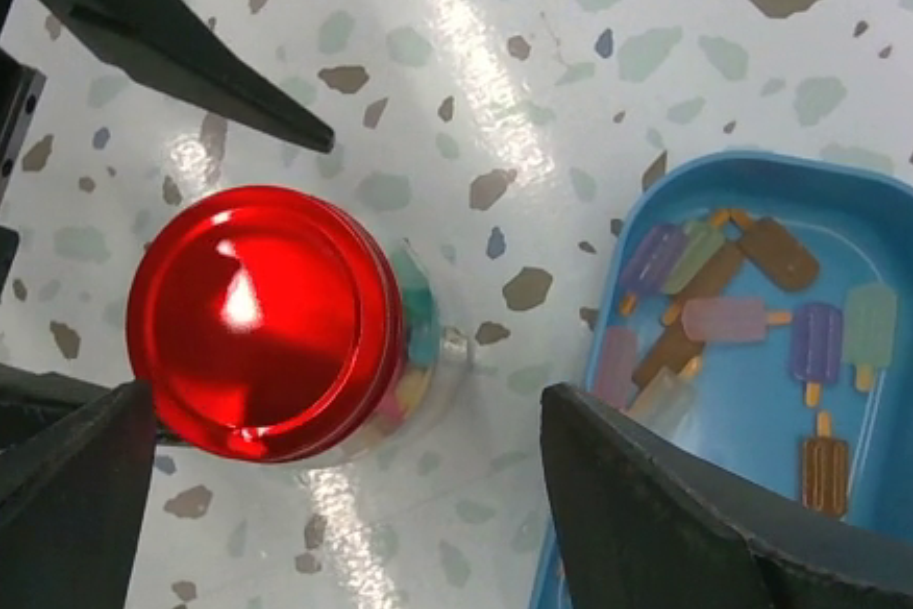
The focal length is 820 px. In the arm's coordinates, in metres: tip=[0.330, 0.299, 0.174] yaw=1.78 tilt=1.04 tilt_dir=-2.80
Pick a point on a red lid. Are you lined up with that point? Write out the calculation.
Red lid: at (263, 307)
Spot straight below the gripper: (376, 407)
Gap right in the image ~ -0.024 m
Gap up in the image ~ 0.022 m
Image right, in the arm's axes = (cos(yaw), sin(yaw)) = (cos(1.78), sin(1.78)) = (-0.208, 0.978)
Image up, in the arm's axes = (-sin(yaw), cos(yaw)) = (-0.978, -0.208)
Move = gap right * image right + gap up * image up = -0.024 * (-0.208, 0.978) + 0.022 * (-0.978, -0.208) = (-0.017, -0.028) m
New position = tip + move = (0.330, 0.299) + (-0.017, -0.028) = (0.313, 0.271) m
Distance to move = sqrt((-0.017)**2 + (-0.028)**2) = 0.033 m
Lined up (within 0.02 m)? 0.033 >= 0.02, so no
